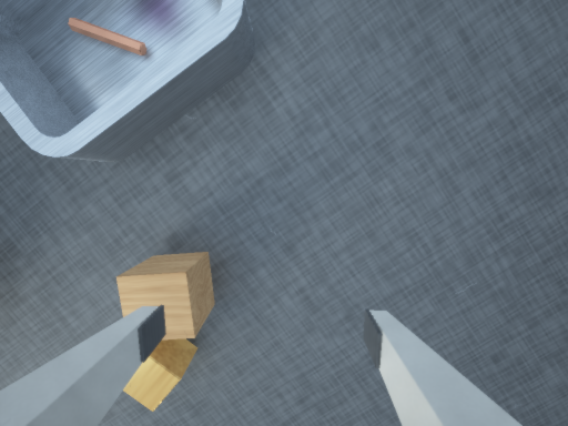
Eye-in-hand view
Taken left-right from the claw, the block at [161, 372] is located 2.0 inches left.
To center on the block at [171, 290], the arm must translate left.
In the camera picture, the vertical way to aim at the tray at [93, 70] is up.
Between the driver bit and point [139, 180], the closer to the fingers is point [139, 180].
